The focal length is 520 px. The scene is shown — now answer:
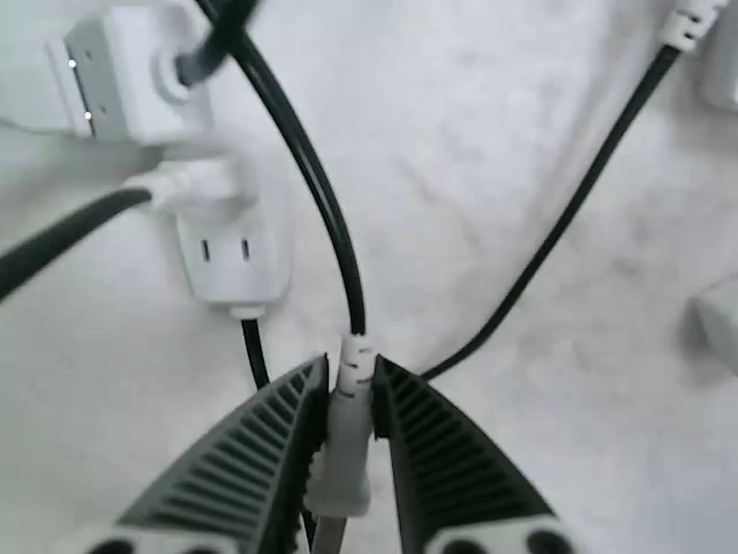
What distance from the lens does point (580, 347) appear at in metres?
0.17

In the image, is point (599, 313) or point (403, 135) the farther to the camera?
point (599, 313)

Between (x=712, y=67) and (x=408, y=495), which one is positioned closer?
(x=408, y=495)

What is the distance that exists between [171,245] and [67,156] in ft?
0.12

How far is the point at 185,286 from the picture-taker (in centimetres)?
16.5

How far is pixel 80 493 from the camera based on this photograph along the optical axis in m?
0.21

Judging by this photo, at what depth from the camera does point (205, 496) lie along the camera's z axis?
8.5 cm

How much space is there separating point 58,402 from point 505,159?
17.1 cm

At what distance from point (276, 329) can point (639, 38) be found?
13.1cm

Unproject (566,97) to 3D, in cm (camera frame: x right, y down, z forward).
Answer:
(5.5, -4.5, 13.8)

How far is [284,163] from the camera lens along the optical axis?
0.479ft

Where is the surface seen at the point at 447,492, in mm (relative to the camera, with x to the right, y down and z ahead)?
(15, 38, 90)

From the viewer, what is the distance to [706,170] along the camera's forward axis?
0.15 m

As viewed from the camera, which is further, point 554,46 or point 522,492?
point 554,46

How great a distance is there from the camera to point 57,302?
167 mm

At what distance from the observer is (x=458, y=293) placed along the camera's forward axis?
165 mm

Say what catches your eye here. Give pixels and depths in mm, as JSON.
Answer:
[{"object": "two-slot socket", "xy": [232, 247], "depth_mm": 152}]

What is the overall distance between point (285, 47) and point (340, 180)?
0.04 metres
